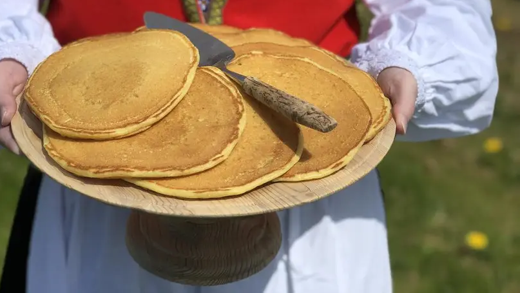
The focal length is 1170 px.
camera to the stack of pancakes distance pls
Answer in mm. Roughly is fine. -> About 1106mm
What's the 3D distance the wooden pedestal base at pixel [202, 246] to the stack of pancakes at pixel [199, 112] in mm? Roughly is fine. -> About 151mm
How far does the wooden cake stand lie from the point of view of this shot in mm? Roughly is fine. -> About 1166mm
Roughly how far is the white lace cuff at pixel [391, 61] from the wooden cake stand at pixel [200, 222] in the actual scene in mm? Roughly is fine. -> About 271mm
